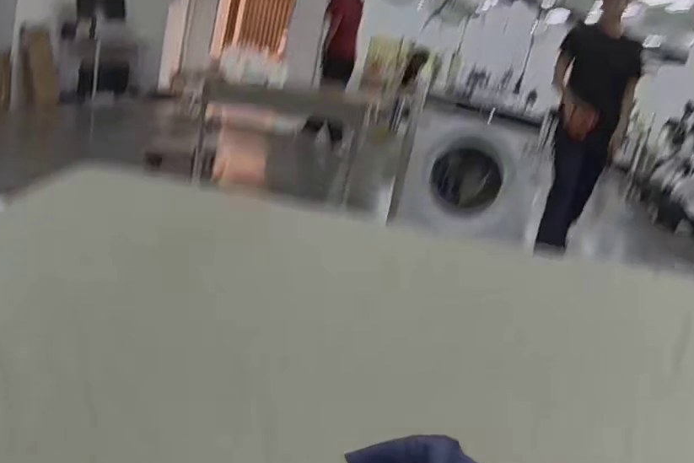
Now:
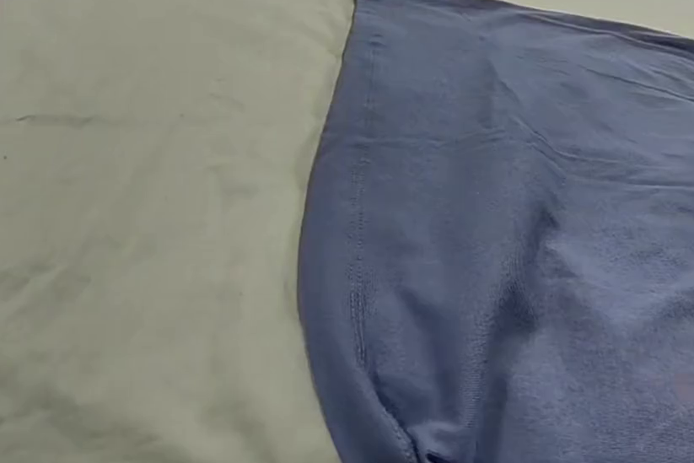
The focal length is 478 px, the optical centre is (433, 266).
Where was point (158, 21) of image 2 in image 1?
[116, 461]
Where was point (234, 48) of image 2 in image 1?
out of view
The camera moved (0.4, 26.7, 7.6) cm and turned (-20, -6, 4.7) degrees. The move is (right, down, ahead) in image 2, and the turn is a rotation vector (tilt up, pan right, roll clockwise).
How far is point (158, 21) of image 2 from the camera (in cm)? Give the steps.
In image 1: (116, 461)
Lens distortion: too large to triangulate
Depth by eye ≈ 32.6 cm
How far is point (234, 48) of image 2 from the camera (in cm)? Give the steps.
In image 1: out of view, so can't triangulate
Depth by eye ≈ 28.0 cm
